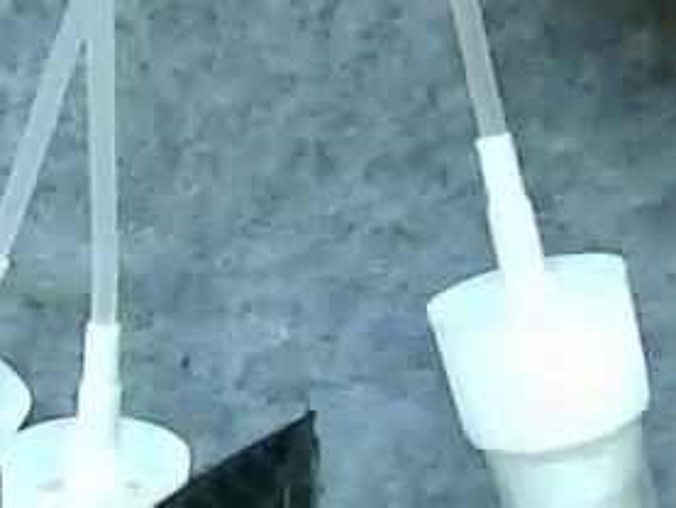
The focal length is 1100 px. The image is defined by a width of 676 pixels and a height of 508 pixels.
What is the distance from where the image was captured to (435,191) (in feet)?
0.442

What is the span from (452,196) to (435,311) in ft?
0.057

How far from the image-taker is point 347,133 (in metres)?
0.135

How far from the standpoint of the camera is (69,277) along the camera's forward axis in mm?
143

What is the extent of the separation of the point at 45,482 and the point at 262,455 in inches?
1.09

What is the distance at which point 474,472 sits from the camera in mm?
140

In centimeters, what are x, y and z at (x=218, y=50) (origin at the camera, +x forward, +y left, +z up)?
(13.6, 1.5, 2.5)

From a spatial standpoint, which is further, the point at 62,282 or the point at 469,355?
the point at 62,282

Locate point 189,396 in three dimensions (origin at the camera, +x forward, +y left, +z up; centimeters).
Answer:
(14.4, 1.9, -1.9)

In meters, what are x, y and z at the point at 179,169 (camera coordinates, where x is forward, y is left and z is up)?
(0.139, 0.020, 0.011)

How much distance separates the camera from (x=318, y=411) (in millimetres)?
142

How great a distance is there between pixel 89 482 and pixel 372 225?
46 millimetres

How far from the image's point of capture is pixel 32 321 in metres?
0.144

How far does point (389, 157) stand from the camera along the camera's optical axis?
0.135 m

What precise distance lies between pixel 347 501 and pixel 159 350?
0.104ft

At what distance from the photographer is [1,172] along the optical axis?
0.142 m

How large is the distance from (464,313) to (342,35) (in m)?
0.038

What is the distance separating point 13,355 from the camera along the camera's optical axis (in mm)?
145

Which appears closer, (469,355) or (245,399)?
(469,355)

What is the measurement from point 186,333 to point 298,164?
0.087 ft
